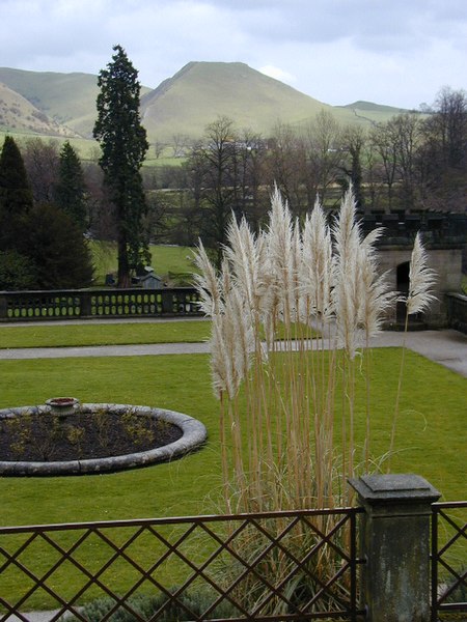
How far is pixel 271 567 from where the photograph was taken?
5.70 meters

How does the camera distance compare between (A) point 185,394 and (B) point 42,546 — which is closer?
(B) point 42,546

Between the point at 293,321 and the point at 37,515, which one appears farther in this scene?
the point at 37,515

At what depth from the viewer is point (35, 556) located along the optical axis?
7254 millimetres

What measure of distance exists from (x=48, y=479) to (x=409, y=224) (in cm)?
1377

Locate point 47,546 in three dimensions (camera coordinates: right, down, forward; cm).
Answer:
(-163, 206, 747)

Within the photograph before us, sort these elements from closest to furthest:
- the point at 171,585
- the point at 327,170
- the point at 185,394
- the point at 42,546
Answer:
the point at 171,585, the point at 42,546, the point at 185,394, the point at 327,170

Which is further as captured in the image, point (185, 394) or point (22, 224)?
point (22, 224)

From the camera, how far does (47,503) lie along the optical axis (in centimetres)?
873

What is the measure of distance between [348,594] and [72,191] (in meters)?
50.8

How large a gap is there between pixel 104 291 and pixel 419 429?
14.0 m

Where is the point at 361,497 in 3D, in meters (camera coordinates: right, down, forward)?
(0.78, 1.14, 5.23)

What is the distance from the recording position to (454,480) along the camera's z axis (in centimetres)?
933

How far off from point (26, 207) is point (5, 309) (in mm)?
14829

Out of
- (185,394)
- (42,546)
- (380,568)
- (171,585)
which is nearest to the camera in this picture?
(380,568)

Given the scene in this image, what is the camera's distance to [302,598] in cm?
564

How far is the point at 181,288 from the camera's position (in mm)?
24297

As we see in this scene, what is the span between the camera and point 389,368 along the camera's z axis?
16.2 m

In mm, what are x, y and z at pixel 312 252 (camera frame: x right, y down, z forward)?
(562, -415, 6059)

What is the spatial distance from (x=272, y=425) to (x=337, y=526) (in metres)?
6.85

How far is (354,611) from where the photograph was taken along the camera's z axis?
5.35m

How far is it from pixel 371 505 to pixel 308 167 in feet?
166

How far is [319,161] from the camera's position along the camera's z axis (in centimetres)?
6147
